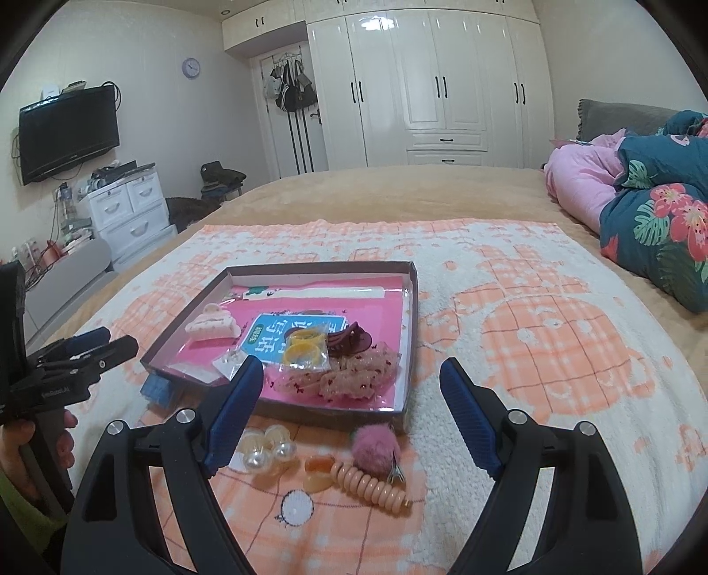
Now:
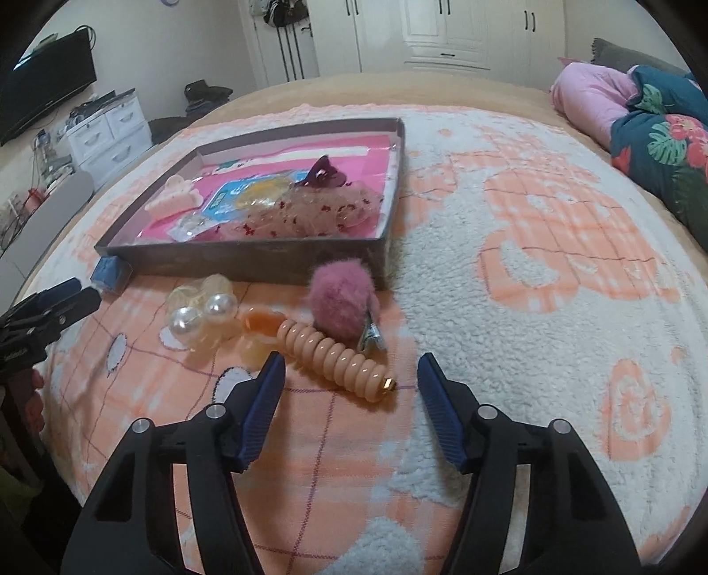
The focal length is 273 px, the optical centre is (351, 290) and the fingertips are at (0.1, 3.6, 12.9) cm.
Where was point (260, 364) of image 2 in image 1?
[316, 488]
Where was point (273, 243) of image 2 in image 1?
[322, 409]
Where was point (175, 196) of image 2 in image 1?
[215, 326]
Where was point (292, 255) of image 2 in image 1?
[338, 417]
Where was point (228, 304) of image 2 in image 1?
[291, 449]
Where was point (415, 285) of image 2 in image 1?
[425, 431]
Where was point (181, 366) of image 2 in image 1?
[249, 486]
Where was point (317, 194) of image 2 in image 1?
[351, 360]
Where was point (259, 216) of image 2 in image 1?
[305, 376]
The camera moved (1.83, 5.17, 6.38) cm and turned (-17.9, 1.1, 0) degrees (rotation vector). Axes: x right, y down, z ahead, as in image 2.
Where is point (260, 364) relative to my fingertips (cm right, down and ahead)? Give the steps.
In image 1: (316, 488)
Lens distortion: significant, but it mostly cancels in the depth
Corrected for the turn = (316, 488) rotated by (17.9, -1.1, 0) degrees = (316, 379)
Shift in x = 316 − 260 = 56 px
Pixels from centre = 316 − 351 = -35 px
Depth = (focal length × move right − pixels from centre × move ahead) ÷ shift = (273 × 1.83 − (-35) × 6.38) ÷ 56 = (499.59 − (-223.3)) ÷ 56 = 722.89 ÷ 56 = 12.9 cm
Right of the camera ≈ -4.6 cm
Down from the camera ≈ 3.7 cm
From the fingertips = (right, down, depth) − fingertips = (-4.6, 3.7, 12.9) − (0.1, 3.6, 12.9) = (-4.7, 0.1, 0.0) cm
Between the fingers? maybe
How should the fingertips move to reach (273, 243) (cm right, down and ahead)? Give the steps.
In image 1: (322, 409)
Lens distortion: too large to triangulate
Depth ≈ 14.1 cm
Right of the camera ≈ -4.2 cm
Down from the camera ≈ -2.5 cm
From the fingertips = (right, down, depth) − fingertips = (-4.2, -2.5, 14.1) − (0.1, 3.6, 12.9) = (-4.3, -6.1, 1.2) cm
Between the fingers? no
